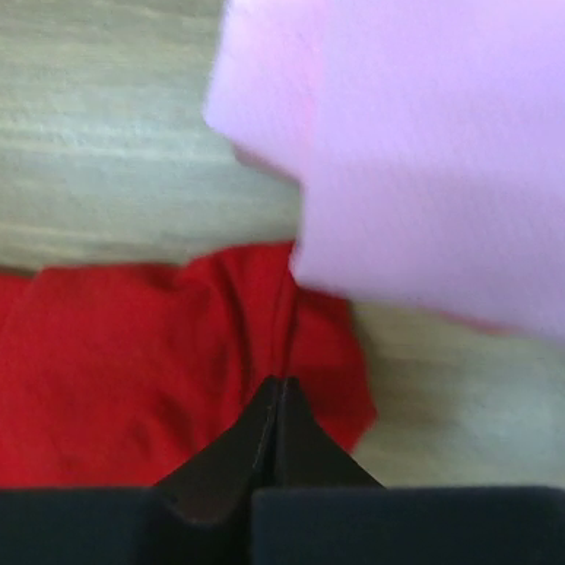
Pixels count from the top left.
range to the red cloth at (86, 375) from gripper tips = 5.6 cm
